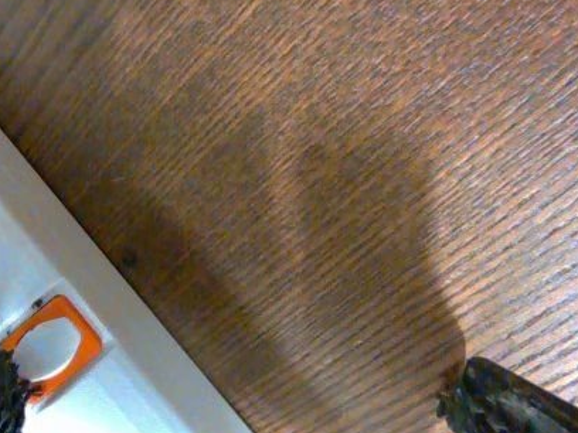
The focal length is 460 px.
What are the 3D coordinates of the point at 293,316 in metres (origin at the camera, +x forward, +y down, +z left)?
(0.111, 0.024, -0.001)

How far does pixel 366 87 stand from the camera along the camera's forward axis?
9.7 cm

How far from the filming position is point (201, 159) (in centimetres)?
10.7

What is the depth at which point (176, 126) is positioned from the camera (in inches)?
4.21

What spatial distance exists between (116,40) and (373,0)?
59 millimetres

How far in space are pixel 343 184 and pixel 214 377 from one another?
60mm

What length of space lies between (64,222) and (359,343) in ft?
0.25

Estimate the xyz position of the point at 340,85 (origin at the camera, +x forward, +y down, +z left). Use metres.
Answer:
(0.098, -0.028, -0.011)

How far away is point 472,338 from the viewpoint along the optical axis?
0.342 ft

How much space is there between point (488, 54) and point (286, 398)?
3.52 inches

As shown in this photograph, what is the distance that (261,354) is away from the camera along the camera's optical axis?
115mm

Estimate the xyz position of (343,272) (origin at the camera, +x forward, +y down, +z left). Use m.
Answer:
(0.107, 0.013, -0.012)

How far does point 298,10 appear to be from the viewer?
0.315ft

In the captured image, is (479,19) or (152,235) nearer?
(479,19)

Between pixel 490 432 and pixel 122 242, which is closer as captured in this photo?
pixel 490 432

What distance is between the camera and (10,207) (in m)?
0.10

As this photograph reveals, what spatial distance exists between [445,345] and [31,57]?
0.12 meters

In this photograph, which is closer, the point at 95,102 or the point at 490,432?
the point at 490,432

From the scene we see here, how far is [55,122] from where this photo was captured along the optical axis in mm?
112

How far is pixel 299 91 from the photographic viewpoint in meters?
0.10
